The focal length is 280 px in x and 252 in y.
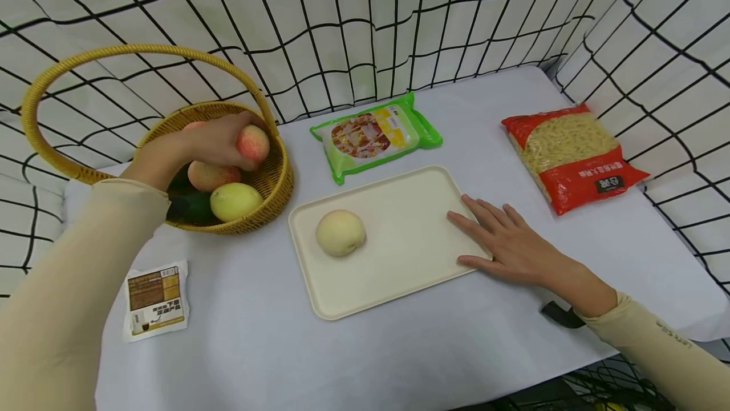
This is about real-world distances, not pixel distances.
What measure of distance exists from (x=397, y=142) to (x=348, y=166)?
0.103m

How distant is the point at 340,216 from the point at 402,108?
28.0 centimetres

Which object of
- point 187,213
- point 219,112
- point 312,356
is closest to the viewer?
point 312,356

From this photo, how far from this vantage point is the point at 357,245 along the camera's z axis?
0.442m

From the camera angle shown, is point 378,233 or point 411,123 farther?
point 411,123

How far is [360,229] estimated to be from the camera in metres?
0.435

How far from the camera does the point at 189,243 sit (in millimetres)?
461

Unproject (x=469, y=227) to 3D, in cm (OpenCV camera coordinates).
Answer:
(15.0, 4.1, 45.6)

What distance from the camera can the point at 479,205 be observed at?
46.6cm

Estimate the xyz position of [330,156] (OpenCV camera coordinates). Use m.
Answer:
(-0.086, -0.099, 0.509)

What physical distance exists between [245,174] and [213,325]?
27.4 centimetres

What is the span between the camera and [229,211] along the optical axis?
409mm

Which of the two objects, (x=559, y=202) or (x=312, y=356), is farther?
(x=559, y=202)

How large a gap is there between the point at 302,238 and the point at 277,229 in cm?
5.2

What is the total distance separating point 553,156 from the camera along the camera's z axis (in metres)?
0.498

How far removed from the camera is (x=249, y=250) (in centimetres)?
46.2

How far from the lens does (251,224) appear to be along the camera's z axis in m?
0.446

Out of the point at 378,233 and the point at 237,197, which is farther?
the point at 378,233

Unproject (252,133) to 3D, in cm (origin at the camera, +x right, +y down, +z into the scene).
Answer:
(-19.6, -12.4, 43.6)

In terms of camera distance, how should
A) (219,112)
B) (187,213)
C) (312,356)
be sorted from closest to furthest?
(312,356) < (187,213) < (219,112)

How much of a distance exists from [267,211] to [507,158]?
17.81 inches

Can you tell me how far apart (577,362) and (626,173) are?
345mm

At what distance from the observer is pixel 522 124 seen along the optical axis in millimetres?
517
